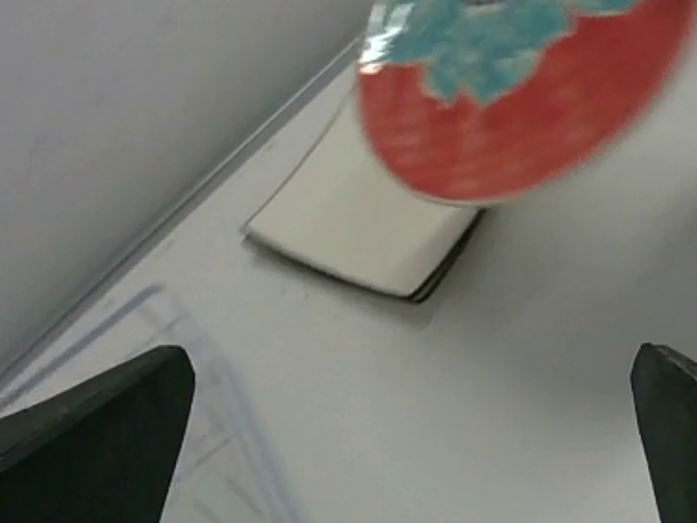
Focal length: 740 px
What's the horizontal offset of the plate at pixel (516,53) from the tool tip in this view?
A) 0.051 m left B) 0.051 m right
B
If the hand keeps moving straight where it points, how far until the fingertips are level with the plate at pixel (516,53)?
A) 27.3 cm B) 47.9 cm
A
